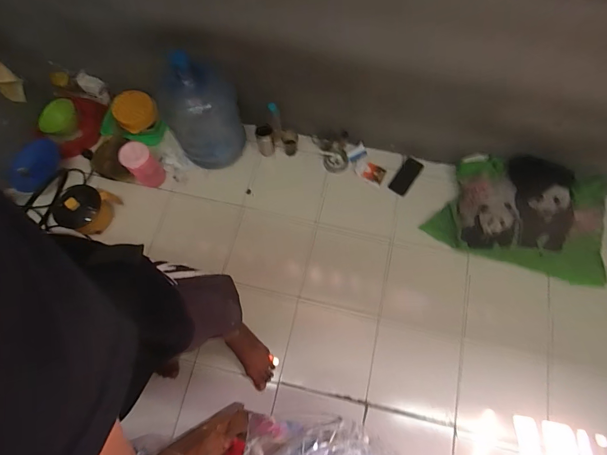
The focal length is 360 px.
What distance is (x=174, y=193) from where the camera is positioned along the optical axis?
4.683 feet

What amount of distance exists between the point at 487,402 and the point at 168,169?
144.2 cm

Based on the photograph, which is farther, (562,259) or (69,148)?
(69,148)

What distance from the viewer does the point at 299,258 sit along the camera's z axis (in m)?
1.34

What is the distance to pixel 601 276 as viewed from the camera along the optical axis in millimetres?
1192

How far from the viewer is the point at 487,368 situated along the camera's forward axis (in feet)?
4.12

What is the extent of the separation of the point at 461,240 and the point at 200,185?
1025 millimetres

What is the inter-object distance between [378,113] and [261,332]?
87.9 centimetres

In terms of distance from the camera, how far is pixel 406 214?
138.5 cm

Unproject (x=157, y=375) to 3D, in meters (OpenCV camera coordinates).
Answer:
(-0.506, 0.513, 1.233)

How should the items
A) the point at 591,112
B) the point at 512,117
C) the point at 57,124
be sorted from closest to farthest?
the point at 591,112, the point at 512,117, the point at 57,124

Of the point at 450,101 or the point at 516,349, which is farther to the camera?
the point at 516,349

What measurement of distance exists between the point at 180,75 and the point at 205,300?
0.75 m

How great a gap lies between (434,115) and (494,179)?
35.6 cm

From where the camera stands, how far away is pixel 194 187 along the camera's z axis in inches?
56.76

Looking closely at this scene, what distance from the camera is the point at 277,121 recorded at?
1380 millimetres

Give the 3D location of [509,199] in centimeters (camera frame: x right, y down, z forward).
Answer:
(73.4, -9.9, 126.4)

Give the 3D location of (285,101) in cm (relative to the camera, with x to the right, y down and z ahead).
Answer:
(-6.5, -46.0, 129.3)

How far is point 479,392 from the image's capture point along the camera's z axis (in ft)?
3.99

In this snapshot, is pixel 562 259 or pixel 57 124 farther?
pixel 57 124

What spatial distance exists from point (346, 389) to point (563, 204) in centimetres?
96.9

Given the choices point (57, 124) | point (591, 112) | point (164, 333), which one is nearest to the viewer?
point (164, 333)

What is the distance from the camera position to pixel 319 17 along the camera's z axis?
986mm
